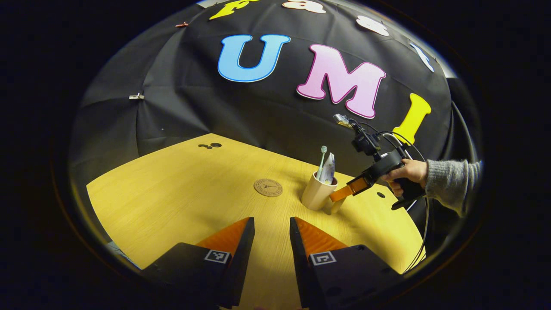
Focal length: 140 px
[INFO] lens-to-coaster at (x=267, y=187) distance (centimeters): 42.3
[INFO] lens-to-point at (x=226, y=147) distance (centimeters): 61.9
[INFO] lens-to-point at (x=275, y=162) distance (centimeters): 60.7
[INFO] lens-to-point at (x=368, y=87) distance (centimeters): 41.1
